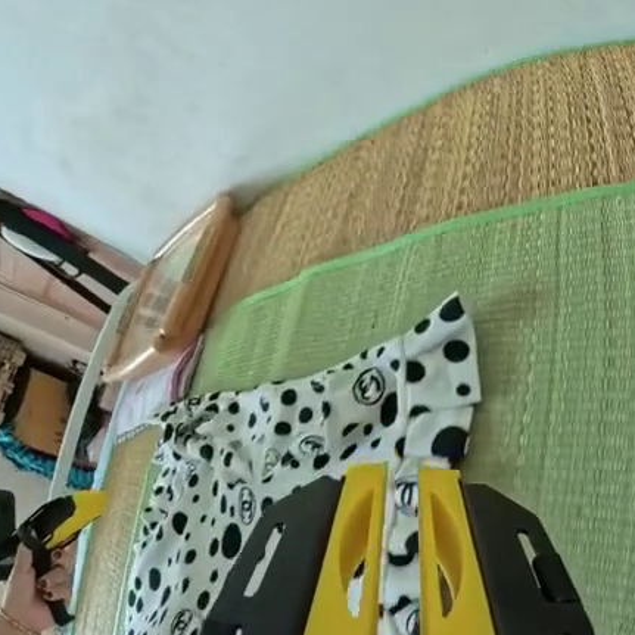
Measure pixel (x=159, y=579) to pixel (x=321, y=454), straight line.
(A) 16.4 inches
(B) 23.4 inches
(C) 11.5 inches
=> C
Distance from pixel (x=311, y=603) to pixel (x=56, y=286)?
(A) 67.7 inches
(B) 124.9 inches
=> A
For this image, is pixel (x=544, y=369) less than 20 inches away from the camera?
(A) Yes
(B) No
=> A
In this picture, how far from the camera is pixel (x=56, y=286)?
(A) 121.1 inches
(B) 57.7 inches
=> B
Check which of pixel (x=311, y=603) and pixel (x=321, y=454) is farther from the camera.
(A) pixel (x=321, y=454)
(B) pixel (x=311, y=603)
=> A
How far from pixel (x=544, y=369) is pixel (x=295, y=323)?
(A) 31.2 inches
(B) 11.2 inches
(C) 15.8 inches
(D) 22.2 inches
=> B
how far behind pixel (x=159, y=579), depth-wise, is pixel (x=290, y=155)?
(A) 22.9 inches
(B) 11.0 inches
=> B
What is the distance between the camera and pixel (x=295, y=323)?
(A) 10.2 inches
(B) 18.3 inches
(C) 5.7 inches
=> B
